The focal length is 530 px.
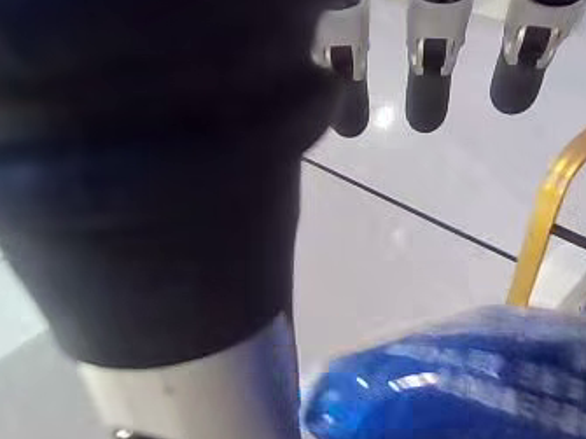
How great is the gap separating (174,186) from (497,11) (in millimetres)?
359

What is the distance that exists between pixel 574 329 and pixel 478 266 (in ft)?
1.38

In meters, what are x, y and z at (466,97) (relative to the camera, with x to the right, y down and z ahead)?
(0.132, -0.094, 0.398)

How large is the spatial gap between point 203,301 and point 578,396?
51mm

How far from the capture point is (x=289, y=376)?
0.06m

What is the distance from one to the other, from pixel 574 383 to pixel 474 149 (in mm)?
375

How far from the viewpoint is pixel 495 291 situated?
0.47 metres

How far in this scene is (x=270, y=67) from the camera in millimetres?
52

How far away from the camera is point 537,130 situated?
0.37 metres

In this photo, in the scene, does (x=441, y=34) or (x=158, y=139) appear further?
(x=441, y=34)

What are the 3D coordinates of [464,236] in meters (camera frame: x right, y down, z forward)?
(0.156, 0.015, 0.466)

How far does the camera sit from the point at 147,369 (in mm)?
55

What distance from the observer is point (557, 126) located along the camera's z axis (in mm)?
357

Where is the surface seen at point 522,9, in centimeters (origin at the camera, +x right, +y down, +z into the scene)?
(5.9, -5.4, 13.5)

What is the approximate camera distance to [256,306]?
57mm

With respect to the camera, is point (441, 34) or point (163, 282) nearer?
point (163, 282)

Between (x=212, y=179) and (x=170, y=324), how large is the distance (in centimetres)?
1.6

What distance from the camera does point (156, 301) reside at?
0.174 ft

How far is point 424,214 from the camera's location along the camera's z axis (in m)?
0.49

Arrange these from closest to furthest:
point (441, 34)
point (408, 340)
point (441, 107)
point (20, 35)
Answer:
point (20, 35) → point (408, 340) → point (441, 34) → point (441, 107)

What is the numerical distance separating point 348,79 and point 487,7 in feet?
0.85

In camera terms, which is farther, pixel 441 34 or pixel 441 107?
pixel 441 107

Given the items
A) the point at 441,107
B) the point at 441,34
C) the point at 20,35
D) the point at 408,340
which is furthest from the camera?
the point at 441,107
